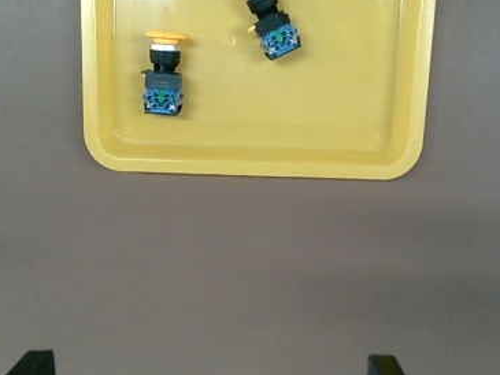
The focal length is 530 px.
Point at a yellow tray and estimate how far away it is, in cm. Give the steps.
Location: (332, 110)
Opposite edges: (83, 26), (431, 38)
Size in the image = sqrt((431 - 83)^2 + (38 - 26)^2) = 348 px
Real size: about 33.5 cm
Distance = focal length * real size / size in the image = 530 * 33.5 / 348 = 51.0 cm
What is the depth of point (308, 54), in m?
0.533
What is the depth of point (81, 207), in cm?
56.2
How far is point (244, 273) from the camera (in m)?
0.575
